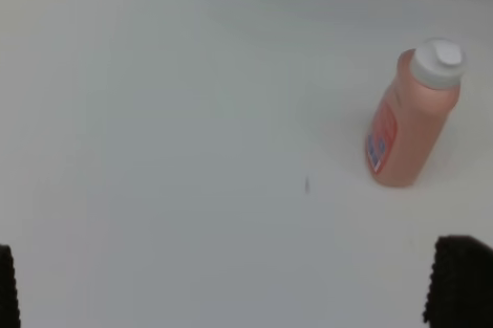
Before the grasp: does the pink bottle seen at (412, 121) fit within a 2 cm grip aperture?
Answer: No
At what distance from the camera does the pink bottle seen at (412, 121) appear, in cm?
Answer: Its depth is about 35.2 cm.
